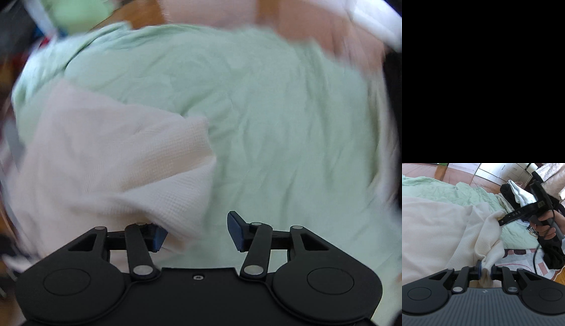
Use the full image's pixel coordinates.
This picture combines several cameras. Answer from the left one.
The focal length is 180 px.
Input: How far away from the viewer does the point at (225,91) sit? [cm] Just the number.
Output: 27
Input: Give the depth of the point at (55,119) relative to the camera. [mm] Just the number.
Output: 271
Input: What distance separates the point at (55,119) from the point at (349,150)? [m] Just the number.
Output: 0.49
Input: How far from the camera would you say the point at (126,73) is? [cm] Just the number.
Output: 33
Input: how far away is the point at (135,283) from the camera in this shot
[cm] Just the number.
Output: 5
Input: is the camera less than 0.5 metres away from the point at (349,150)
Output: yes
